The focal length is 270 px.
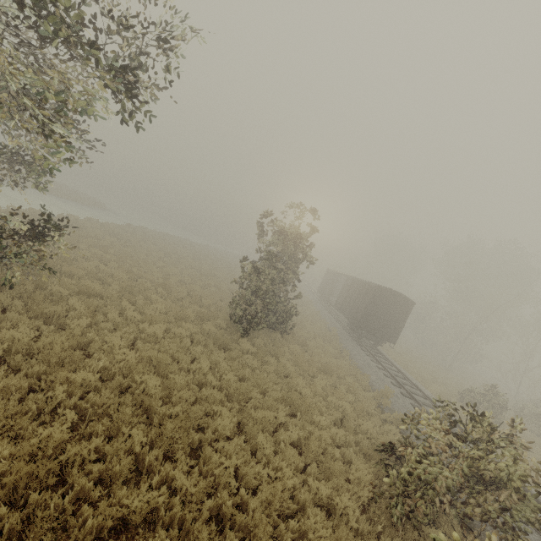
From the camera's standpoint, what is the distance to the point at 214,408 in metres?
7.09

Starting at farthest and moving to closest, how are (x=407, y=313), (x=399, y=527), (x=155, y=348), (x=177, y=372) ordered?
(x=407, y=313) → (x=155, y=348) → (x=177, y=372) → (x=399, y=527)

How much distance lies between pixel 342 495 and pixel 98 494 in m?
4.70

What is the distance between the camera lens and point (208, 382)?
8.09 m

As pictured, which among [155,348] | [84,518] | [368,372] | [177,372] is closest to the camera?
[84,518]

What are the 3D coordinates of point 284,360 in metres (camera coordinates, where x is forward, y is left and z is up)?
(12.27, -0.63, -4.08)

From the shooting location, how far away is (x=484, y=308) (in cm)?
2778

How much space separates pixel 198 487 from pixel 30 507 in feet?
7.94

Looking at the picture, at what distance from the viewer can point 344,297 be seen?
26.7 m

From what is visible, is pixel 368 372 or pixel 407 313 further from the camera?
pixel 407 313

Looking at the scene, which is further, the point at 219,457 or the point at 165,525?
the point at 219,457

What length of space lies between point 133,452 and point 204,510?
1701mm

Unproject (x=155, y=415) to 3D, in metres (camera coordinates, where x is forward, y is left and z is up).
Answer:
(6.27, 2.68, -3.36)

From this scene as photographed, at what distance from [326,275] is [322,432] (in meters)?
30.8

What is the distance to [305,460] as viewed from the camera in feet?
23.3

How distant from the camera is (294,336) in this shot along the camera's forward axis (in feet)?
53.4

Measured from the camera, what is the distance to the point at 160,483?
4883mm

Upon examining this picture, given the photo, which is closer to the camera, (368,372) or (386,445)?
(386,445)

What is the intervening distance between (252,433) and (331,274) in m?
29.9
